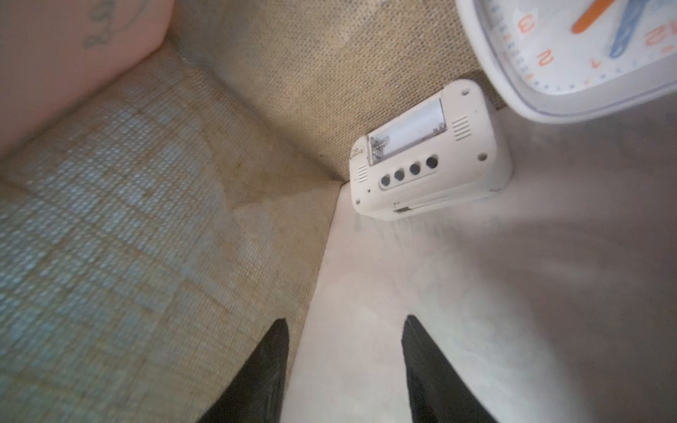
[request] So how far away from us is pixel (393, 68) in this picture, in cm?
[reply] ~16.1 centimeters.
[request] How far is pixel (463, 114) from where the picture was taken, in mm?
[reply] ~144 millimeters.
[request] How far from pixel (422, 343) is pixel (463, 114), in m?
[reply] ~0.125 meters.
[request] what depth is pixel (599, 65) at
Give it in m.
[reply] ~0.104 meters.
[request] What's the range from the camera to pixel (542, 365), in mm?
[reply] ~128 millimeters.
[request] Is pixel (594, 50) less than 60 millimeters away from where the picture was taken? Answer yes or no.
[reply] No.
